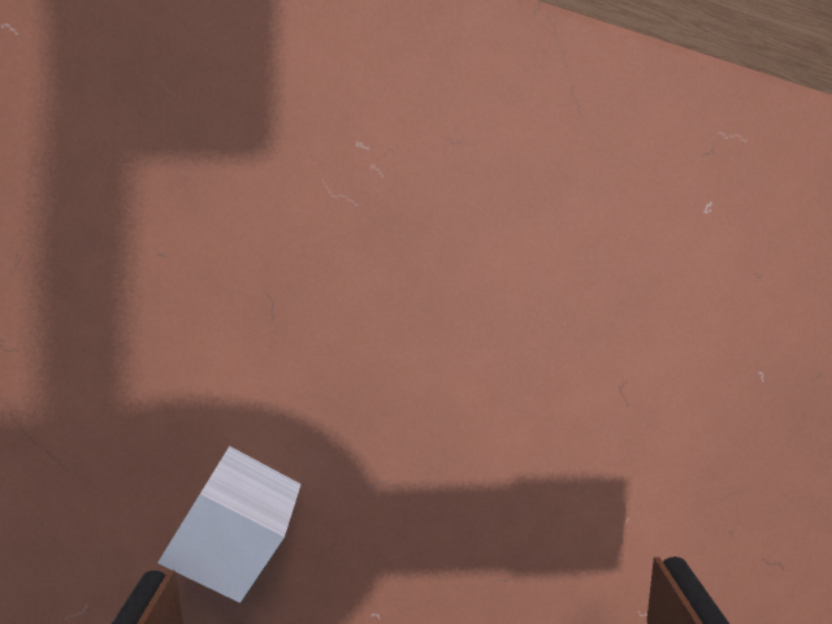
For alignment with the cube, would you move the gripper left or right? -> The cube is positioned to the gripper's left.
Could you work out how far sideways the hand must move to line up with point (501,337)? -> Measured left/right from the fingertips, point (501,337) sits 2.1 cm right.
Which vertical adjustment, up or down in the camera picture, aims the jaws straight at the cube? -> To aim directly at the cube, the end effector must shift, in its own camera frame, up.
